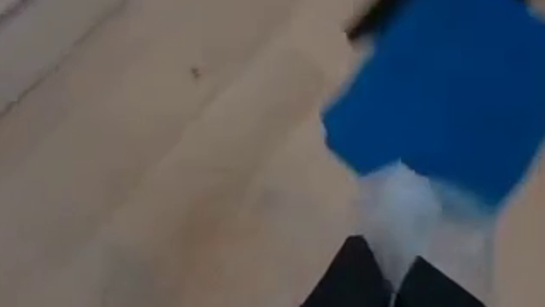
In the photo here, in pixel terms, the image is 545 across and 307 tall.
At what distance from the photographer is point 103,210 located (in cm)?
25.8

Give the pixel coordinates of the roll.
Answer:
(408, 211)

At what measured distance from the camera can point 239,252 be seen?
10.72 inches

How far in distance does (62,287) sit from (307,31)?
200 mm

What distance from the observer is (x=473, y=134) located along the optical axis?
128mm

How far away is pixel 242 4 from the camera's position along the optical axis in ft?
1.09

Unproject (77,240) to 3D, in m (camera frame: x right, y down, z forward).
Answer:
(-0.084, 0.038, 0.249)

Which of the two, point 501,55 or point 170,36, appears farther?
point 170,36

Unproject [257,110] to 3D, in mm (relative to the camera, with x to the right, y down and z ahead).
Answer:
(-7, -23, 307)

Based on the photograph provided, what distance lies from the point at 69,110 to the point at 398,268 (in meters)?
0.22

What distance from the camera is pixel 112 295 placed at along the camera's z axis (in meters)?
0.24

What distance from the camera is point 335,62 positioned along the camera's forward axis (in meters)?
0.34

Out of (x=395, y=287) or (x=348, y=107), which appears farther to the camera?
(x=348, y=107)

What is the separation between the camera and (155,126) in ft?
0.93

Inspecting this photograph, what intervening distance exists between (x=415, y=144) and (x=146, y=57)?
19.8cm

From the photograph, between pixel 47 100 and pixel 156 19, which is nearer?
pixel 47 100

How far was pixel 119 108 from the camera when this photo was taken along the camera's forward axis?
11.00 inches

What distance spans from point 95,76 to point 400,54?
19.1cm
